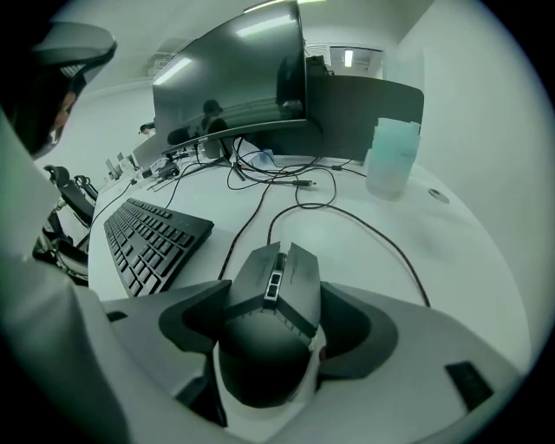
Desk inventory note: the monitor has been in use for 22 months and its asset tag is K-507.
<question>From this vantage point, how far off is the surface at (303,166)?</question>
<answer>32 cm</answer>
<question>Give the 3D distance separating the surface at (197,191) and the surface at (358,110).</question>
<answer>47 cm</answer>
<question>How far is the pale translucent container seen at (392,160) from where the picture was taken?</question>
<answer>15 cm</answer>
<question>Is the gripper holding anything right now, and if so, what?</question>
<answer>Yes, it has a dark computer mouse between its fingers.</answer>
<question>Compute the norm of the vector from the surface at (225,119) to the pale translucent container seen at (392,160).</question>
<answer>38 cm</answer>
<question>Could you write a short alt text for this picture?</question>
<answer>A wide-angle view of a gripper at a white desk with a mouse, a keyboard, a large monitor and tangled cables.</answer>
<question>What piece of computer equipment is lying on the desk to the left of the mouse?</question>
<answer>A black keyboard</answer>
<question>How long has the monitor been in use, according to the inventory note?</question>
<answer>The monitor has been in use for 22 months.</answer>
